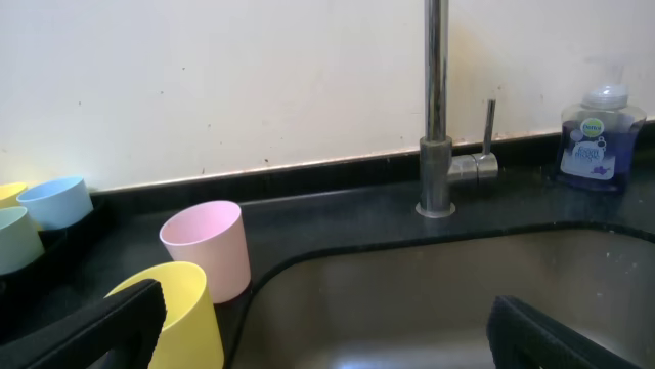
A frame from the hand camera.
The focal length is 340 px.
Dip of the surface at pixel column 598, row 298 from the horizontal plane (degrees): 75
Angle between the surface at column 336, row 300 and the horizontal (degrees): 83
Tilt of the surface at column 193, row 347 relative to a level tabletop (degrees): 88
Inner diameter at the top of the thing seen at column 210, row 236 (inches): 2.7
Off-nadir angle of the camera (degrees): 64
